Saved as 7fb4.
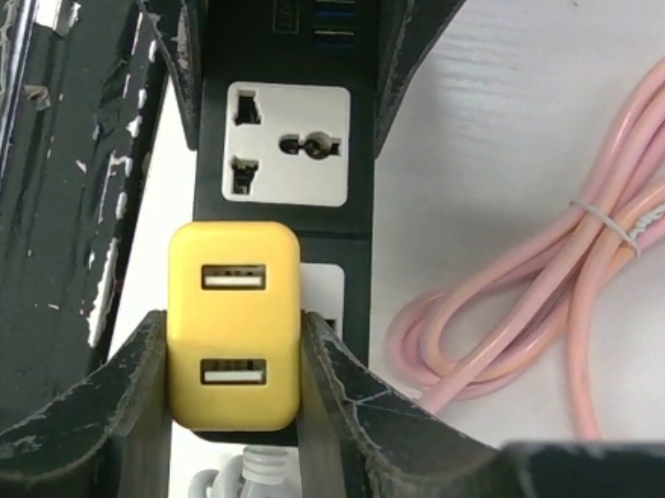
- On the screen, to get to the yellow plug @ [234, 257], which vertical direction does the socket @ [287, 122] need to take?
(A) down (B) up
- (A) down
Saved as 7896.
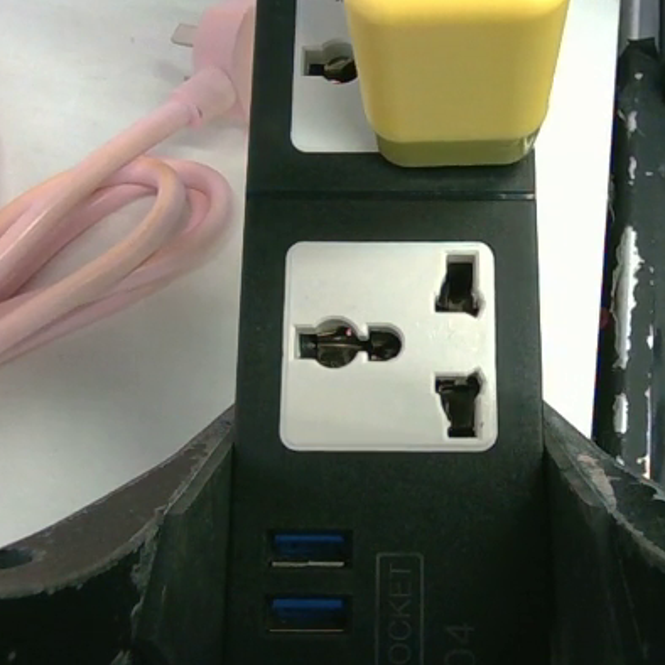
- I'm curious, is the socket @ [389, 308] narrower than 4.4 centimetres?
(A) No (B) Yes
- (B) Yes
